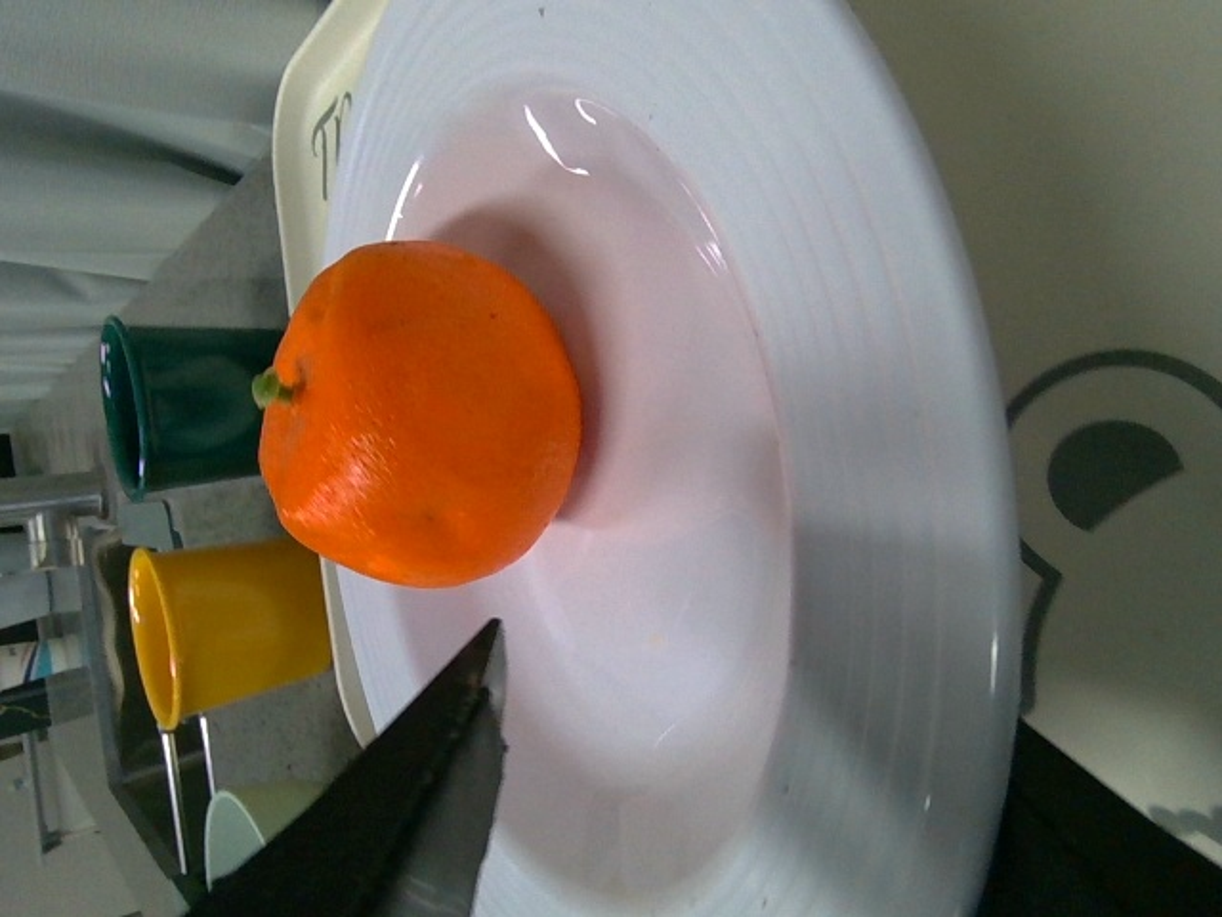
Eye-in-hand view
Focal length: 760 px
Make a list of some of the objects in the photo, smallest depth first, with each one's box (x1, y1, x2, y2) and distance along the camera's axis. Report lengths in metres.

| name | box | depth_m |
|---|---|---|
| light green cup | [204, 779, 325, 888] | 0.293 |
| dark green cup | [99, 317, 283, 501] | 0.298 |
| yellow cup | [128, 539, 330, 730] | 0.302 |
| gray curtain | [0, 0, 327, 430] | 0.331 |
| metal faucet | [0, 472, 107, 569] | 0.763 |

